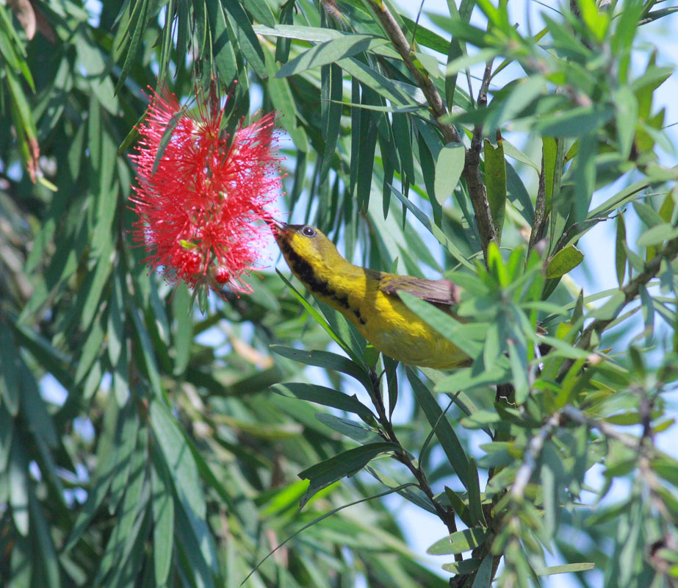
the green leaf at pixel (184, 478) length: 73 millimetres.
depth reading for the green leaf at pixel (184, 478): 476 millimetres.
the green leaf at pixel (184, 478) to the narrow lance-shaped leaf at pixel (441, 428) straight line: 129 millimetres.
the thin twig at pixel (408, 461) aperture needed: 3 millimetres.
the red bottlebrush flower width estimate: 52 millimetres.
